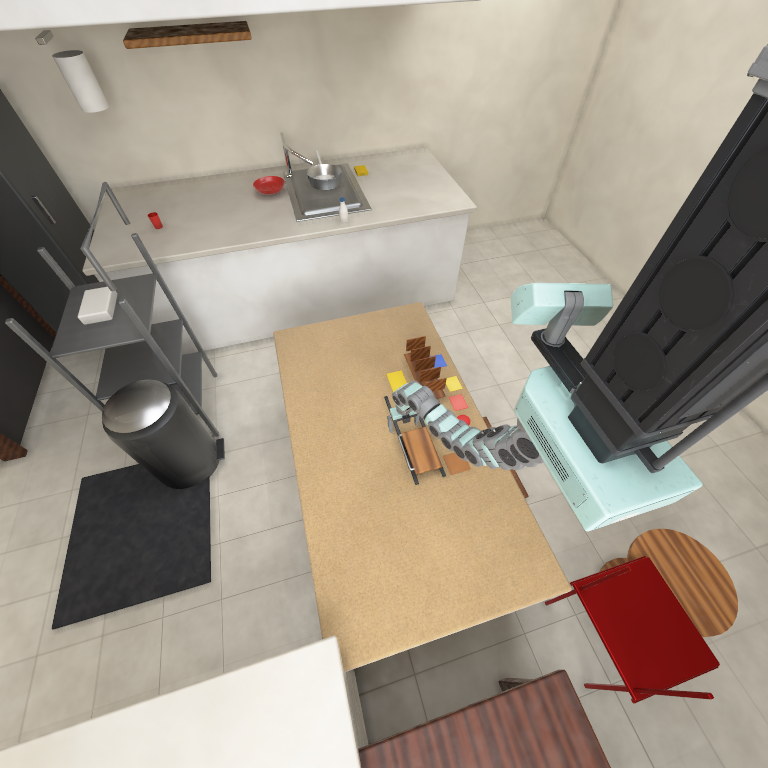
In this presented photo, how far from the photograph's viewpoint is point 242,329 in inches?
121.43

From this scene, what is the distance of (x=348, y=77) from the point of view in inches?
112.58

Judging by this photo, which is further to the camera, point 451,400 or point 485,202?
point 485,202

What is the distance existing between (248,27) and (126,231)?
58.63 inches

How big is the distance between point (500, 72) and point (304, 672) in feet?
13.572

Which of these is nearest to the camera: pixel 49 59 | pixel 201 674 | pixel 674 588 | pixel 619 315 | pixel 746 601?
pixel 619 315

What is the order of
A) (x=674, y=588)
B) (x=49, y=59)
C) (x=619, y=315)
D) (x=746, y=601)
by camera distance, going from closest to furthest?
1. (x=619, y=315)
2. (x=674, y=588)
3. (x=746, y=601)
4. (x=49, y=59)

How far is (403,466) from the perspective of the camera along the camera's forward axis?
1751 millimetres

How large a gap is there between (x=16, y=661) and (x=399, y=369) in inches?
95.61

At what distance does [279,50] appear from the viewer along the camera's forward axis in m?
2.633

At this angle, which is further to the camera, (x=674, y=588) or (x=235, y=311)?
(x=235, y=311)

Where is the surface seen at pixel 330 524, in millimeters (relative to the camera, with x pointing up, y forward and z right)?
(-589, 1595, -224)

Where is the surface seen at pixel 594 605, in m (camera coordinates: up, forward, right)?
(-0.949, 1.628, 0.902)

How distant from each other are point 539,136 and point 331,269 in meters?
2.516

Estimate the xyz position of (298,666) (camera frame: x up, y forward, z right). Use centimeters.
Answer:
(-88.5, 119.0, -26.8)

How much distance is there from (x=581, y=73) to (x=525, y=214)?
4.143 ft

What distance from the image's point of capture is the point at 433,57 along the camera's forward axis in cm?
291.2

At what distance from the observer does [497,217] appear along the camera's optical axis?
4.205 metres

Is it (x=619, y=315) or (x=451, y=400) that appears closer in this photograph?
(x=619, y=315)

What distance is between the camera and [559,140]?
3.715m

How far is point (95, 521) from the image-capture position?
2.299 m

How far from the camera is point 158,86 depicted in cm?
260.1

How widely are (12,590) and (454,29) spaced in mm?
4613
